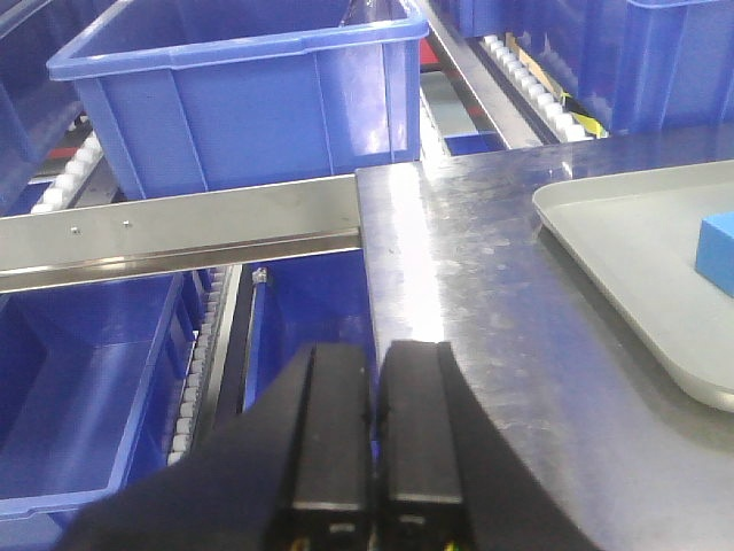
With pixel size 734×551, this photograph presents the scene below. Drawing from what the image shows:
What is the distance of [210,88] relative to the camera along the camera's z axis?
1.727ft

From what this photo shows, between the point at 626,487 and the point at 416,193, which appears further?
the point at 416,193

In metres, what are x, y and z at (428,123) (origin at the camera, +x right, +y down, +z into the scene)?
(0.092, -0.161, 0.723)

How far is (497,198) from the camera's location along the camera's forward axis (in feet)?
1.573

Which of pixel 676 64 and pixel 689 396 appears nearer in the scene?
pixel 689 396

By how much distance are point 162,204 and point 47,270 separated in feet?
0.464

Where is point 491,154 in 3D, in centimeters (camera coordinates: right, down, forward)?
(13.5, -9.5, 56.7)

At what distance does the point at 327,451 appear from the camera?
0.085m

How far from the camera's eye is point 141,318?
122.0cm

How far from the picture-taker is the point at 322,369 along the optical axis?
0.356 feet

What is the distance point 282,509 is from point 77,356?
1.343 meters

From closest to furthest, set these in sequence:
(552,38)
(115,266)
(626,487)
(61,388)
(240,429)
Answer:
(240,429)
(626,487)
(115,266)
(552,38)
(61,388)

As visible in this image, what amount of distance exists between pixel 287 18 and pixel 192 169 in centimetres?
45.3

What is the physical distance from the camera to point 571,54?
63.2 cm

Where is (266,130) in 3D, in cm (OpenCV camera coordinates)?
(-8.6, -11.6, 55.1)

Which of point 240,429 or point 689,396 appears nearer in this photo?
point 240,429

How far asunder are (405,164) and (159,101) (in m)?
0.239

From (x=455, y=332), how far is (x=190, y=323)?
827 mm

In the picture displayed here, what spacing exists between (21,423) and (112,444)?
200 millimetres

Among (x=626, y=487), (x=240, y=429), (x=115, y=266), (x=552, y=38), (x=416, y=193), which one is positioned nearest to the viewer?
(x=240, y=429)

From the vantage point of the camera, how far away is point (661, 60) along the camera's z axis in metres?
0.532

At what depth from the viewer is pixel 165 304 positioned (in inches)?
39.37

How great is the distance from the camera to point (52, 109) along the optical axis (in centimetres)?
82.6
